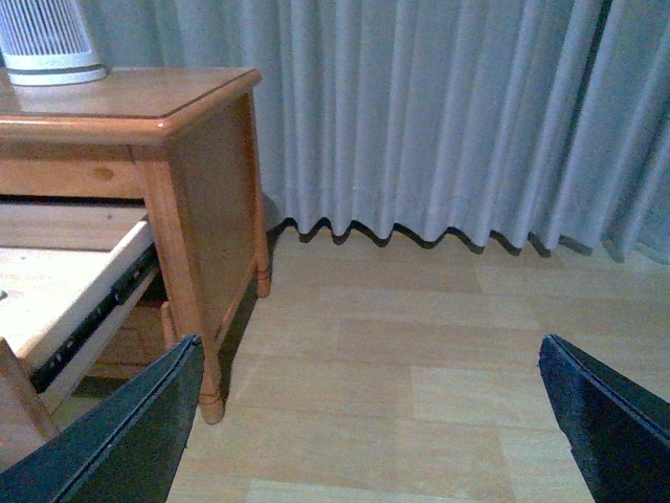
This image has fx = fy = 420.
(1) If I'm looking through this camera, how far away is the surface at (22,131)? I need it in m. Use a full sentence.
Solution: The camera sees the surface at (22,131) at a depth of 0.441 m.
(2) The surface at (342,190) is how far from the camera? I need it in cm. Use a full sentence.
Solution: Measured from the camera, the surface at (342,190) is 109.8 cm away.
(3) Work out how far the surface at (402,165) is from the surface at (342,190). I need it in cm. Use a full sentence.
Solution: The actual distance between the surface at (402,165) and the surface at (342,190) is close to 16.7 cm.
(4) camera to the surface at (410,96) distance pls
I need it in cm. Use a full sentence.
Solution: Relative to the camera, the surface at (410,96) sits at a depth of 97.9 cm.
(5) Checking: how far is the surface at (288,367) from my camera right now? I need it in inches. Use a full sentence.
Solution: Measured from the camera, the surface at (288,367) is 32.3 in away.
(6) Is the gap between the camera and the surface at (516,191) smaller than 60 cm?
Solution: Nope
